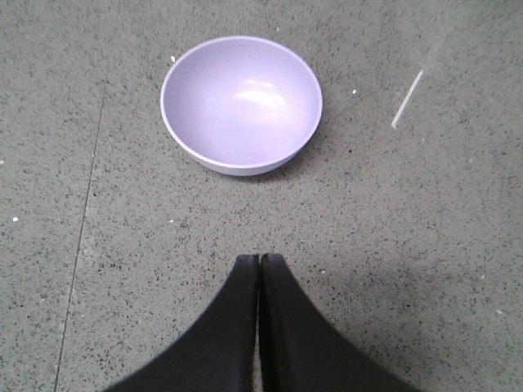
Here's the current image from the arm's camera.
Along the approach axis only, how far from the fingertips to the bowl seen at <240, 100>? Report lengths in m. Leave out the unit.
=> 0.289
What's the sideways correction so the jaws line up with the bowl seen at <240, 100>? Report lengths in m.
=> left by 0.017
